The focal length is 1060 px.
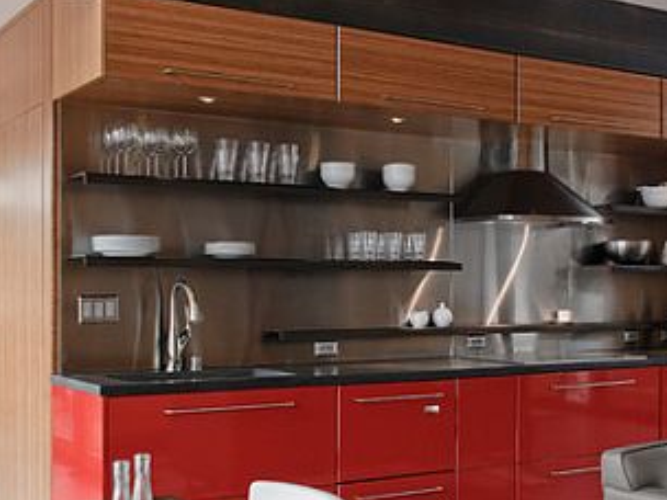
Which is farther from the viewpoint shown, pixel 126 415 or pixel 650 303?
pixel 650 303

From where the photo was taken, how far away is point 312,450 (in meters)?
4.09

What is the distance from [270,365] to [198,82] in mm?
1364

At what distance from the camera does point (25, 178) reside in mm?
4786

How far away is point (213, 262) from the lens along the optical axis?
443cm

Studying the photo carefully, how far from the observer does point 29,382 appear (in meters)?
4.66

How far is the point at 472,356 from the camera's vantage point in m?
5.25

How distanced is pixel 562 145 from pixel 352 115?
147 centimetres

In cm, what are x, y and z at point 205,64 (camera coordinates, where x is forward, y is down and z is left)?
(399, -68, 47)

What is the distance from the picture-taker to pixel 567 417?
472 centimetres

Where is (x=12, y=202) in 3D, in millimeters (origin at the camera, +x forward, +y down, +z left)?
(4976, -210, 1452)

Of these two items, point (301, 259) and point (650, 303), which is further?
point (650, 303)

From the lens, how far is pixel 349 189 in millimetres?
4740

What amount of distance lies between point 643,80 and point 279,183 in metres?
1.92

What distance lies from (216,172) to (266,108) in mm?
359

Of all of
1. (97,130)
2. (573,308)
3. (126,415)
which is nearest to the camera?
(126,415)

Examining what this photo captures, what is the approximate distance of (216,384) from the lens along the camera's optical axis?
3909mm

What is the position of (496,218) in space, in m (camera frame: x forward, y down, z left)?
(4.89, -0.15, -0.76)

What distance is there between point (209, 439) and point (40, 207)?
51.6 inches

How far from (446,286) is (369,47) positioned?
1.41m

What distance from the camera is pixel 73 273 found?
172 inches

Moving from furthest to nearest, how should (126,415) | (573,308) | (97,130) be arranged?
1. (573,308)
2. (97,130)
3. (126,415)

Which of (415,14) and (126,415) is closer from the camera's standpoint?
(126,415)
